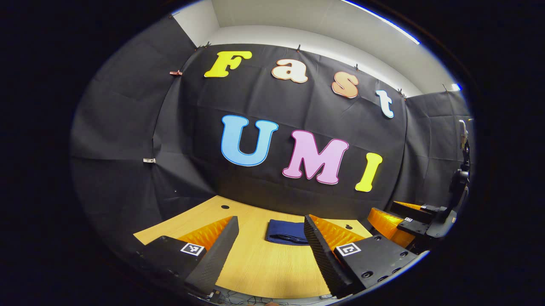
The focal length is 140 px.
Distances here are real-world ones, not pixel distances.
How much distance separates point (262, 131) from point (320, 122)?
0.353 metres

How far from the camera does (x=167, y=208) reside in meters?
0.667

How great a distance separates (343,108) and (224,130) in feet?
2.561

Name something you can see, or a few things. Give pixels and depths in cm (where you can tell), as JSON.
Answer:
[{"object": "jeans", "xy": [286, 231], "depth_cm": 54.7}, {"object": "wooden table", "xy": [256, 272]}]

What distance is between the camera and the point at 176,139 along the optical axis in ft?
2.436

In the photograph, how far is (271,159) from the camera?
2.577 feet

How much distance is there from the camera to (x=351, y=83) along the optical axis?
0.759 meters

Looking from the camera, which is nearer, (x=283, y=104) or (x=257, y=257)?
(x=257, y=257)

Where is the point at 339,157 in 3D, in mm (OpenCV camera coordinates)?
(409, 11, 750)

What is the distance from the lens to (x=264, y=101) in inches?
30.13

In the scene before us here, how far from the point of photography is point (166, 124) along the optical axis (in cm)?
68.2

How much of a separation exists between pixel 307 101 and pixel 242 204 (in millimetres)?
890

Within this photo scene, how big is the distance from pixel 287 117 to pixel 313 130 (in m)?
0.173

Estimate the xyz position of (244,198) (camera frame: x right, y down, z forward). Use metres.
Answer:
(-0.191, 0.332, 0.873)

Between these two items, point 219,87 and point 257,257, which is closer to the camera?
point 257,257

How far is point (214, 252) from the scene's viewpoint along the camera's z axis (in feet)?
0.217

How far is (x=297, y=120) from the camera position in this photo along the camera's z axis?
2.500ft
